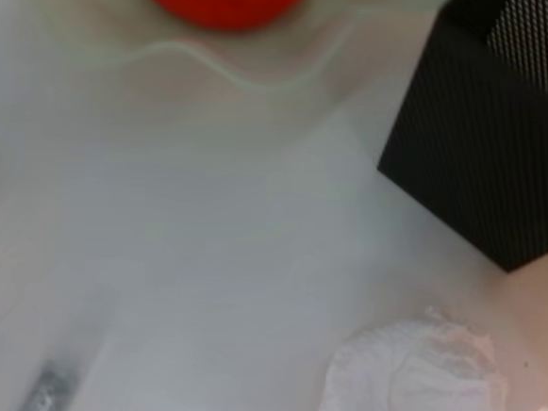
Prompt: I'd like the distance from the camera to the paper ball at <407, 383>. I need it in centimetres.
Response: About 22.9cm from the camera.

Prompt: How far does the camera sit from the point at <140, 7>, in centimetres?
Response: Depth: 28.0cm.

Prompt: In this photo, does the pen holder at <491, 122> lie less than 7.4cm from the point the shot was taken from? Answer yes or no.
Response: no

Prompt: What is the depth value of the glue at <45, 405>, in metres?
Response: I'd estimate 0.229m.

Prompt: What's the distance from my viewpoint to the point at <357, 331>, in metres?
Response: Its depth is about 0.236m.

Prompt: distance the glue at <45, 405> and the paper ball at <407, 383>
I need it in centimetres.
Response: Just about 14.5cm.

